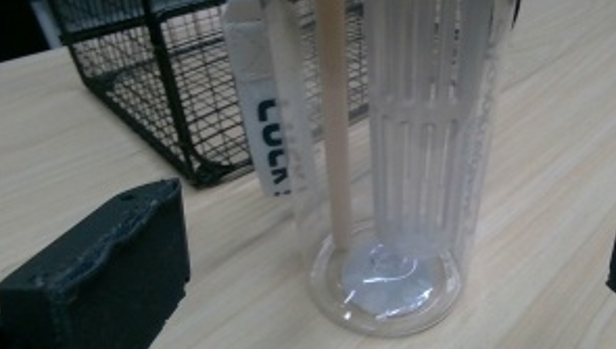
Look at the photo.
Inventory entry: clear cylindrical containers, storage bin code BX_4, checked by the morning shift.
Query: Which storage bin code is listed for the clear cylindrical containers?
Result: The listed storage bin code is BX_4.
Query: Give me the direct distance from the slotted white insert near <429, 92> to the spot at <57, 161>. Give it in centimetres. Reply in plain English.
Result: The spot at <57, 161> lies at a distance from the slotted white insert near <429, 92> of about 27.0 centimeters.
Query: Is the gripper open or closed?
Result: It is open.
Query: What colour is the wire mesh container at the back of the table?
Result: The wire mesh container is black.
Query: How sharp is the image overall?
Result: The image is somewhat soft and blurry, with little fine detail.
